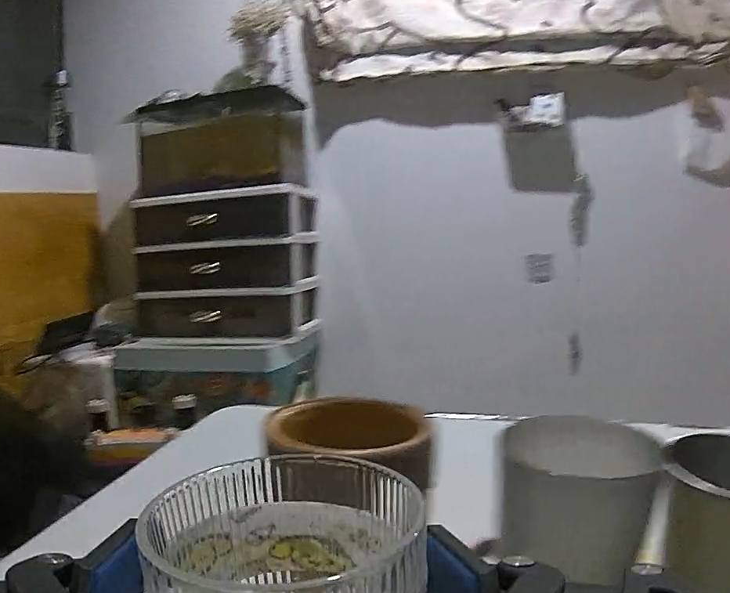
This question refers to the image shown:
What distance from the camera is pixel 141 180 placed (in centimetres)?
111.8

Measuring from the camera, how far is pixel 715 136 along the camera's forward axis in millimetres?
1058

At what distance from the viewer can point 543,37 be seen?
1.078 metres

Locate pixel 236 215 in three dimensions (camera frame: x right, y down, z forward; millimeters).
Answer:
(-231, -153, 1053)

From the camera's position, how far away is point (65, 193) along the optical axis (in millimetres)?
1235

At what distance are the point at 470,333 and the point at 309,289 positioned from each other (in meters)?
0.346

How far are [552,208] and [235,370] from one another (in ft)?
2.322

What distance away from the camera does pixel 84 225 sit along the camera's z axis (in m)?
1.298

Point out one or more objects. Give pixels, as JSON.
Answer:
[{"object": "ribbed glass goblet", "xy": [283, 572]}]

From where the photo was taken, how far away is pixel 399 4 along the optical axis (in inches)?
44.52

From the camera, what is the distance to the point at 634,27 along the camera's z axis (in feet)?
3.402

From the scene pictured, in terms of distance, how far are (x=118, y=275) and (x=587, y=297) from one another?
42.73 inches

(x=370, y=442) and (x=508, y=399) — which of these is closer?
(x=370, y=442)

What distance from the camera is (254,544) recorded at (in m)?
0.147

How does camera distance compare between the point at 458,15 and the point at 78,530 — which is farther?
the point at 458,15

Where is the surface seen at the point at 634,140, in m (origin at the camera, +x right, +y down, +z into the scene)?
(0.564, -0.341, 1.106)

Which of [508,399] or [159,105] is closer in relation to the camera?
[159,105]

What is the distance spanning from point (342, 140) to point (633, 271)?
0.664 meters
